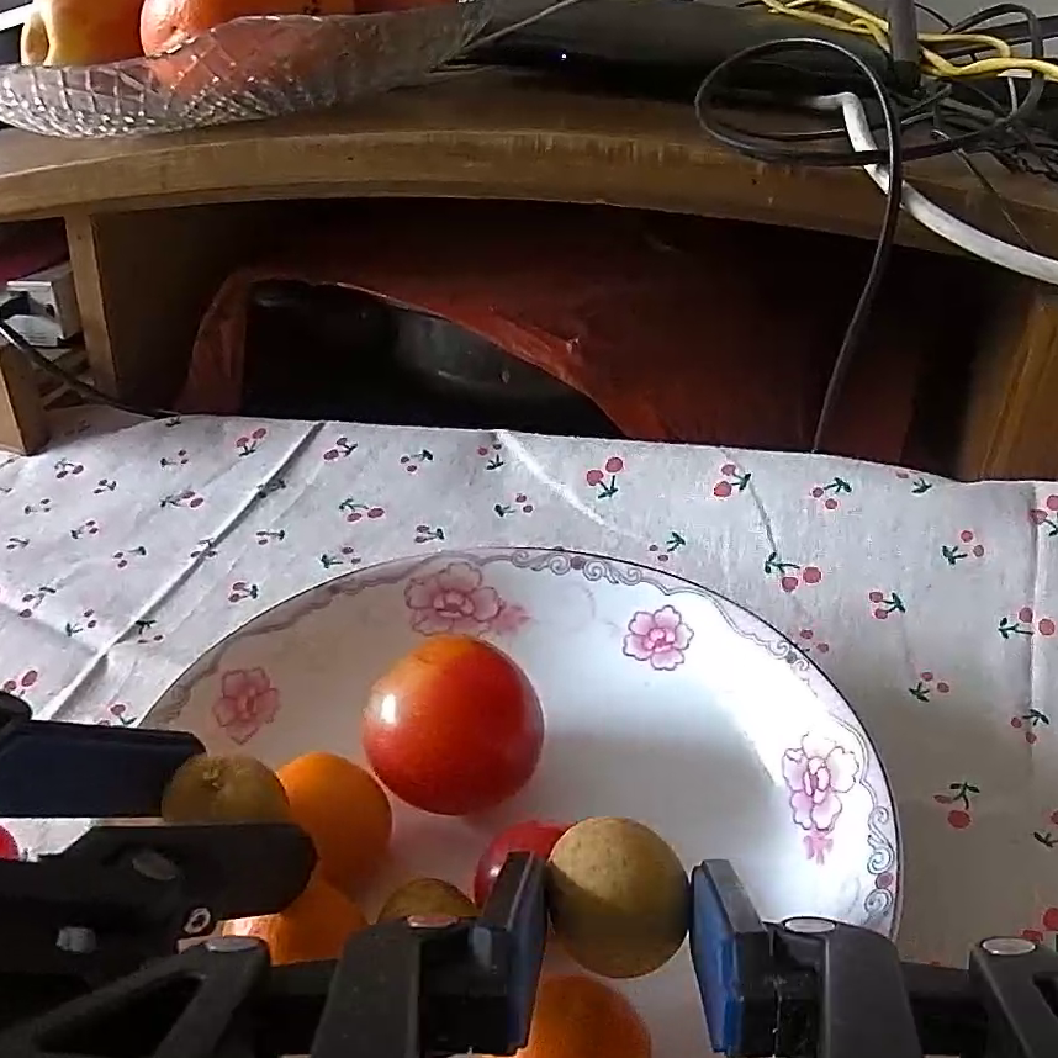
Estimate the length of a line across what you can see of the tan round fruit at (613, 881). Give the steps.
True size ≈ 2.6 cm
Endpoints: (602, 817), (630, 978)
Apparent size = √((630 - 602)² + (978 - 817)²) = 163 px
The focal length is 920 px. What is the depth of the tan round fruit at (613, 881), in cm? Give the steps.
Distance = focal length · true size / apparent size = 920 · 2.6 / 163 = 14.7 cm
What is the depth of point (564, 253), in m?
0.392
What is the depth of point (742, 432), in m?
0.387
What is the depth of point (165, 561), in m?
0.310
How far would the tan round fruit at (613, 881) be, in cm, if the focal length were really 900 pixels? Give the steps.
Distance = focal length · true size / apparent size = 900 · 2.6 / 163 = 14.4 cm
